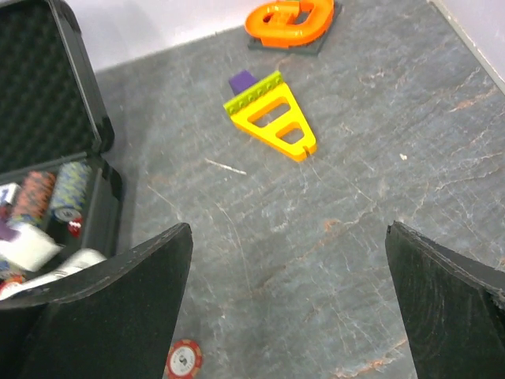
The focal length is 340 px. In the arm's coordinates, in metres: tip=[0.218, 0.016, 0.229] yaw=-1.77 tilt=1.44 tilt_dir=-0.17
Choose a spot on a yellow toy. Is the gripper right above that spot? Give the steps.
Yellow toy: at (269, 94)
Spot straight below the gripper: (339, 324)
Error right in the picture ≈ -0.075 m
Error up in the picture ≈ 0.313 m
Picture right, in the arm's axes = (cos(yaw), sin(yaw)) = (cos(-1.77), sin(-1.77)) = (-0.198, -0.980)
Picture up, in the arm's axes = (-sin(yaw), cos(yaw)) = (0.980, -0.198)
Move = error right × picture right + error up × picture up = -0.075 × (-0.198, -0.980) + 0.313 × (0.980, -0.198) = (0.322, 0.012) m
New position = tip + move = (0.218, 0.016) + (0.322, 0.012) = (0.540, 0.028) m
Length of the move = √(0.322² + 0.012²) = 0.322 m
Lined up (within 0.02 m)? 0.322 ≥ 0.02, so no
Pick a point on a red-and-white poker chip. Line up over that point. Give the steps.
Red-and-white poker chip: at (185, 355)
Spot straight below the gripper: (339, 324)
Error right in the picture ≈ -0.157 m
Error up in the picture ≈ -0.026 m
Picture right, in the arm's axes = (cos(yaw), sin(yaw)) = (cos(-1.77), sin(-1.77)) = (-0.198, -0.980)
Picture up, in the arm's axes = (-sin(yaw), cos(yaw)) = (0.980, -0.198)
Move = error right × picture right + error up × picture up = -0.157 × (-0.198, -0.980) + (-0.026) × (0.980, -0.198) = (0.006, 0.159) m
New position = tip + move = (0.218, 0.016) + (0.006, 0.159) = (0.224, 0.175) m
Length of the move = √(0.006² + 0.159²) = 0.159 m
Lined up to begin with (within 0.02 m)? 0.159 ≥ 0.02, so no
